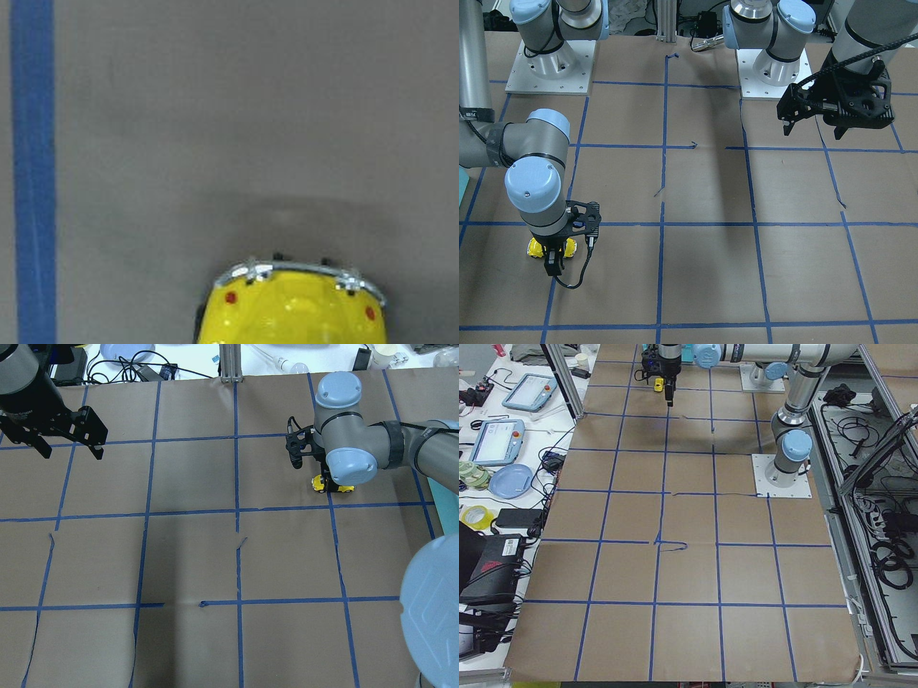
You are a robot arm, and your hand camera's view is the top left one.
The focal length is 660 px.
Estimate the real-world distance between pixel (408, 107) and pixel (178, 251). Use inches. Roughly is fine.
3 in.
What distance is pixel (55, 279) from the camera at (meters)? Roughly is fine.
0.18 m.
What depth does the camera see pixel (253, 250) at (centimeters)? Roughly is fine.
17 cm.
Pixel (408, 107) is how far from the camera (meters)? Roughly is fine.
0.16 m.
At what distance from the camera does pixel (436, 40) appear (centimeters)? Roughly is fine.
15 cm.
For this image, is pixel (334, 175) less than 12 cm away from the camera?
Nope.
